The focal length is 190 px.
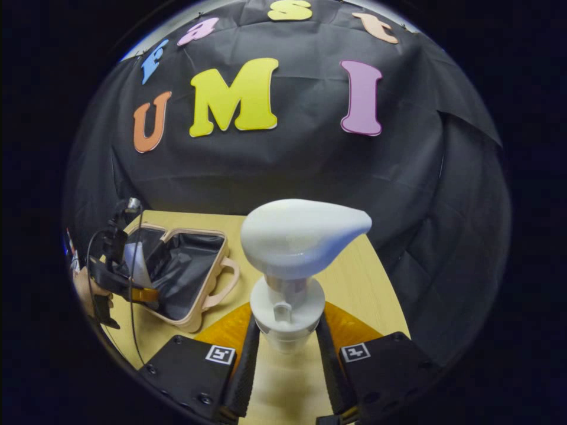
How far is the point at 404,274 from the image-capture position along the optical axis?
3.224ft

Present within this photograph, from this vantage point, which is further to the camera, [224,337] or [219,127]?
[219,127]

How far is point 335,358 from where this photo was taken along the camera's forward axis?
59mm

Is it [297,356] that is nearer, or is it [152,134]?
[297,356]

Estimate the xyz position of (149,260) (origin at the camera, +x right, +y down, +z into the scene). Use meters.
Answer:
(-0.405, 0.150, 0.465)

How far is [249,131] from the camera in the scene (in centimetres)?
66.9

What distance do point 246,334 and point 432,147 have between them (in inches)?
39.83

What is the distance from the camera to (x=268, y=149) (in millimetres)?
702

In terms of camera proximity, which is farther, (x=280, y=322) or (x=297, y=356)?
(x=297, y=356)

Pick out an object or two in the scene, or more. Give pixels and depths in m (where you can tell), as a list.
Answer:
- white pump bottle (292, 260): 0.066 m
- suitcase (179, 271)

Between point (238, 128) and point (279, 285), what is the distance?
2.378ft

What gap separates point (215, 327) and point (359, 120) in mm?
791

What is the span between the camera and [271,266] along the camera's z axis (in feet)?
0.220

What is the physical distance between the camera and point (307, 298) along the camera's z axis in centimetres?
9.6

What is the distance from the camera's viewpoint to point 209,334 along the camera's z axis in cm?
7.8

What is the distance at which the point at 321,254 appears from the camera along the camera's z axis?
2.59 inches

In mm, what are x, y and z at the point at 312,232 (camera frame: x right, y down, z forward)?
(10, 8, 68)

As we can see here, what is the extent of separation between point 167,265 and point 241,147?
0.543 meters
